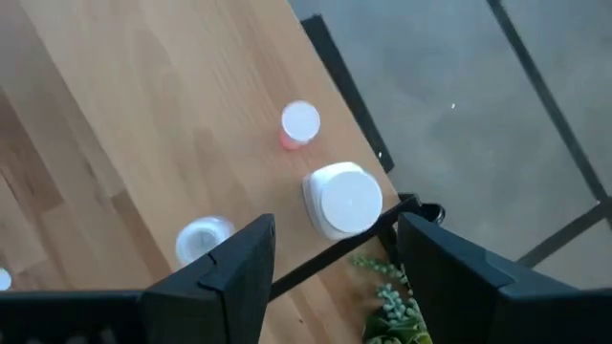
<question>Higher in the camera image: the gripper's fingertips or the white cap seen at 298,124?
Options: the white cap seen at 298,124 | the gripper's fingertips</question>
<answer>the white cap seen at 298,124</answer>
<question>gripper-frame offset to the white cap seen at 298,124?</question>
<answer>left: 0.020 m / up: 0.012 m / forward: 0.112 m</answer>
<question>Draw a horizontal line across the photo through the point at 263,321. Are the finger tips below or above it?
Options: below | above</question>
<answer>above</answer>
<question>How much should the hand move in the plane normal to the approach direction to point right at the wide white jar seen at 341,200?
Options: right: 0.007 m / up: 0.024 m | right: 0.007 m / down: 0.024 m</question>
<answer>right: 0.007 m / down: 0.024 m</answer>
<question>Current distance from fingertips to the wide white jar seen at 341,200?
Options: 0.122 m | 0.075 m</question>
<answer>0.075 m</answer>
